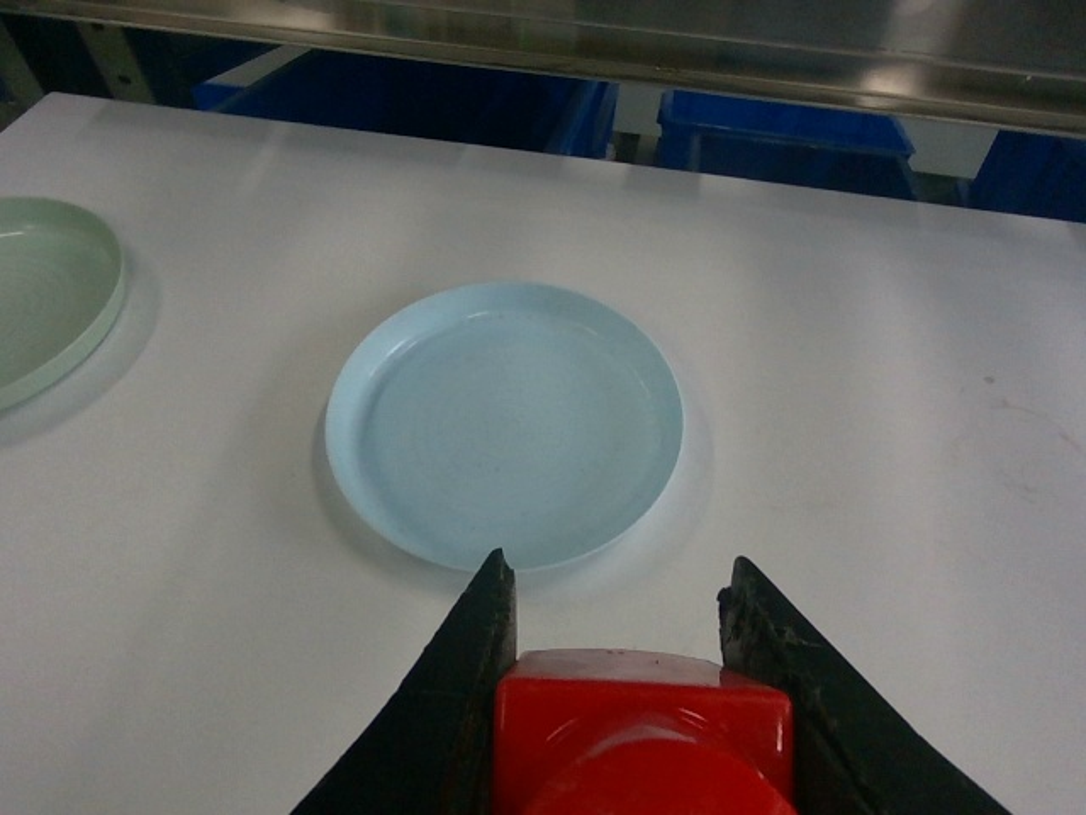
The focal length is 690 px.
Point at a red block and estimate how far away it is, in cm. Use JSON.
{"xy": [601, 730], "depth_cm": 7.3}
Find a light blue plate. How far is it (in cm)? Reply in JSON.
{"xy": [506, 415], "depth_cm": 37.0}
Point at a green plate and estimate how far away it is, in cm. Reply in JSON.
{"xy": [61, 262], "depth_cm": 42.8}
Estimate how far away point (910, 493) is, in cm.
35.3
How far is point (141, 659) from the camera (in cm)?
29.2
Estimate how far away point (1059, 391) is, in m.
0.397
